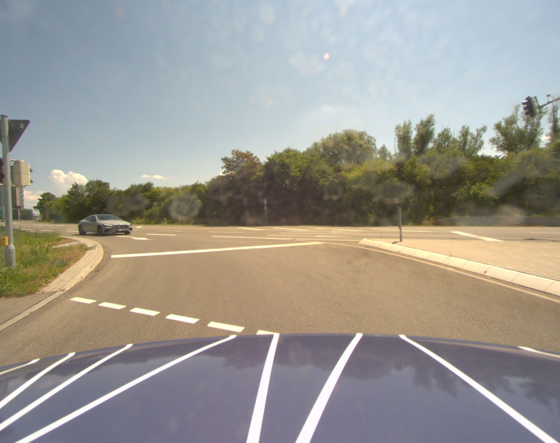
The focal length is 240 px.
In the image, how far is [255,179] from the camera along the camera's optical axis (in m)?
31.9

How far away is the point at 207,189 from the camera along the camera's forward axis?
132 feet

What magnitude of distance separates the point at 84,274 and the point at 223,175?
28.3 metres

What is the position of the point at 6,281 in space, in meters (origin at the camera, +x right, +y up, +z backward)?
(-5.65, -1.23, -5.03)

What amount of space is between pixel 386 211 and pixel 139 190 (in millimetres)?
45266

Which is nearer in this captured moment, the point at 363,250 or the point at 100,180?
the point at 363,250

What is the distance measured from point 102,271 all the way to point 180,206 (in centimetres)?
3841

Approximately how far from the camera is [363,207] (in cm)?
2808

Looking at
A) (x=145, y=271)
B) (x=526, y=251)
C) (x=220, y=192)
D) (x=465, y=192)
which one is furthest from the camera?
(x=220, y=192)

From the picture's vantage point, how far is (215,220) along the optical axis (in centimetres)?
3623

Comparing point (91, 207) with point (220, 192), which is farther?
point (91, 207)

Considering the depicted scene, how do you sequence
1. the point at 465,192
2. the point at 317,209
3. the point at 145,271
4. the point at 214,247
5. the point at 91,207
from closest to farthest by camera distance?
the point at 145,271 < the point at 214,247 < the point at 465,192 < the point at 317,209 < the point at 91,207

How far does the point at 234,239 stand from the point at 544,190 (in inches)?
1100

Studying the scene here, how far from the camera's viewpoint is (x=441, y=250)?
7723 millimetres

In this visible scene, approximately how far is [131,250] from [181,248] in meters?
1.88

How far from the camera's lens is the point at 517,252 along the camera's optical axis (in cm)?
716

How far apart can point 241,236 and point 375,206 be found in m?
18.1

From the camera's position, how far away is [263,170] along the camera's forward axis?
32761 millimetres

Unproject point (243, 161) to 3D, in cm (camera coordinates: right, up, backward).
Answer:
(-493, 807, -3247)

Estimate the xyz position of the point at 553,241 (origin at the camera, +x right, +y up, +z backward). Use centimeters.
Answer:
(1185, -83, -1081)

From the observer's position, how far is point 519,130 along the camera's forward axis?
29.9m

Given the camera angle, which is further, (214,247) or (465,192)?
(465,192)

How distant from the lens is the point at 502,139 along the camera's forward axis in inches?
1278
